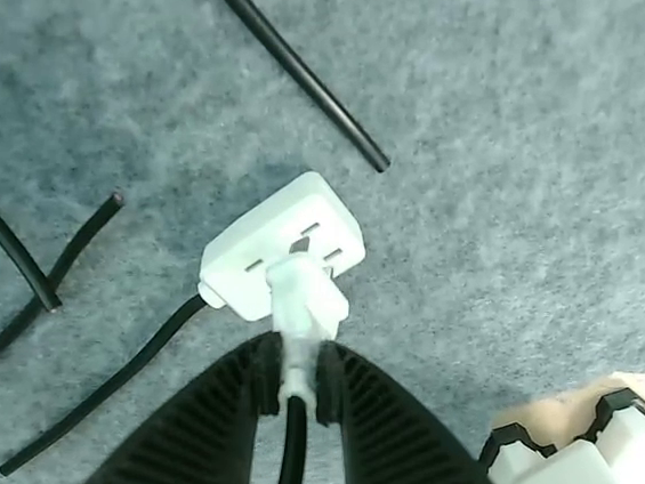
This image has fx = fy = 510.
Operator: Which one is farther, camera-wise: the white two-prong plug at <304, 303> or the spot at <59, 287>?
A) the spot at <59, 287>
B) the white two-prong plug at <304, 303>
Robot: A
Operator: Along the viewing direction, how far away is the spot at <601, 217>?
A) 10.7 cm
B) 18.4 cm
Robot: B
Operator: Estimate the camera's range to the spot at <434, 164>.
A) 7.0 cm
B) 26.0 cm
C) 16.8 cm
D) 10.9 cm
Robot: C
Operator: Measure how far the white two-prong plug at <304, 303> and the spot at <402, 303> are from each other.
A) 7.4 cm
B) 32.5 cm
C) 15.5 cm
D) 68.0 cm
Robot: A
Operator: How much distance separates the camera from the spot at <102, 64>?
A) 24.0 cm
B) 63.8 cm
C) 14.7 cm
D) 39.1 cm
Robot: C
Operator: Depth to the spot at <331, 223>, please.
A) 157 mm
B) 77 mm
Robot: A
